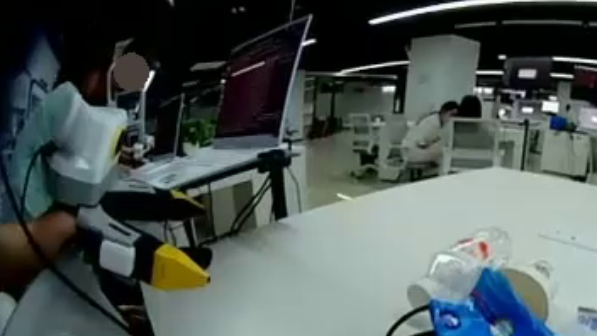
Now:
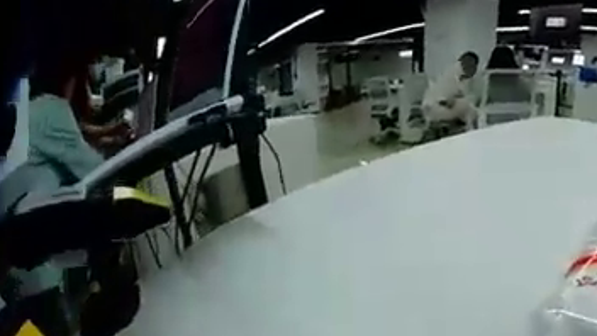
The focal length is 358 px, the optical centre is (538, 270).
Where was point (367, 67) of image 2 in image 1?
[350, 98]
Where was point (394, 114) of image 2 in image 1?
[374, 151]
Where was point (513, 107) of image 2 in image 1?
[477, 154]
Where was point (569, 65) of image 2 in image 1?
[538, 114]
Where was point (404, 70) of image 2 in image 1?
[385, 106]
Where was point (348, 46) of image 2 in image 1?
[334, 77]
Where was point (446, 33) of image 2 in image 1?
[428, 73]
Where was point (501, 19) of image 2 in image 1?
[481, 62]
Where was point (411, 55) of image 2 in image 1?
[393, 91]
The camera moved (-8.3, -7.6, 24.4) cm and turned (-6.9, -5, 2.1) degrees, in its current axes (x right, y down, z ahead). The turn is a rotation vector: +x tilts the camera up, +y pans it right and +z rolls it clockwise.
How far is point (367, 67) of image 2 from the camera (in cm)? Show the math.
Same point in image 1: (350, 98)
Lens distortion: too large to triangulate
Depth ≈ 447.8 cm
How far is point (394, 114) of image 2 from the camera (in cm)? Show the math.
Same point in image 1: (374, 151)
Lens distortion: too large to triangulate
Depth ≈ 366.1 cm
